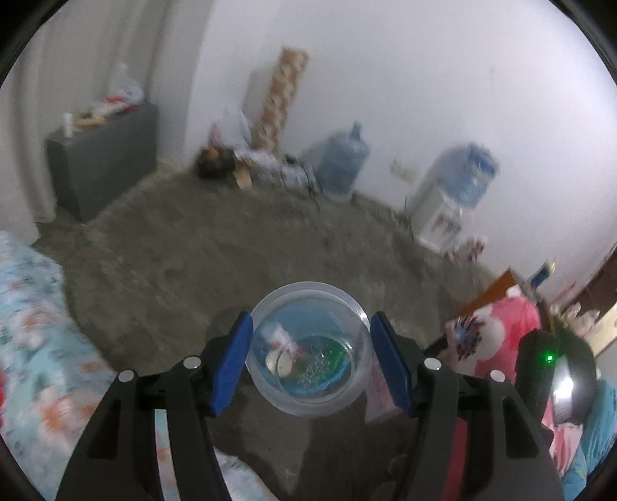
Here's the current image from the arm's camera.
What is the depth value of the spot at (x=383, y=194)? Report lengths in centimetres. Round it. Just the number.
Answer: 155
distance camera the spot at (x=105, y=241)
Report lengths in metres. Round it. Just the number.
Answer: 0.72
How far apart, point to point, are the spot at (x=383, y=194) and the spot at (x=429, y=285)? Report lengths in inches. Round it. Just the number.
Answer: 28
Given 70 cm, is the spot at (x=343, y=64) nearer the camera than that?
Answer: no
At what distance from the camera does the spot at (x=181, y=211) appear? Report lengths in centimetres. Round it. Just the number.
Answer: 96
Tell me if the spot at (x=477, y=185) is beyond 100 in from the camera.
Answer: no
